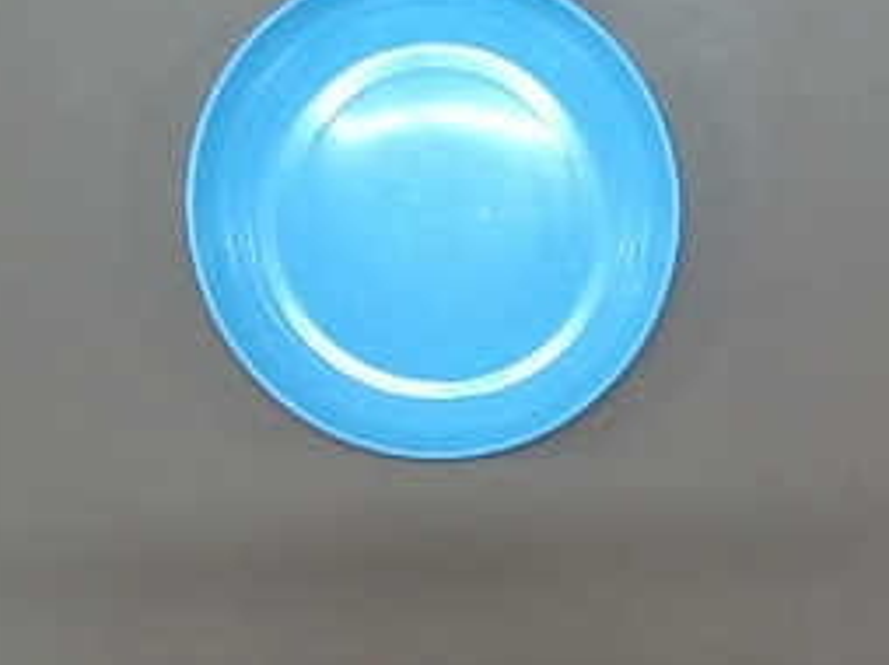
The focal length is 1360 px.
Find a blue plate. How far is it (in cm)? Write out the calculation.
Location: (435, 180)
Opposite edges: (187, 208), (677, 208)
Span in pixels = 677 - 187 = 490 px
True span: about 19.7 cm
Depth = focal length * true span / span in pixels = 1360 * 19.7 / 490 = 54.7 cm
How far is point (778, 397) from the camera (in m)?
0.59
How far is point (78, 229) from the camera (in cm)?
56.3
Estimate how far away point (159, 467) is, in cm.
58.6
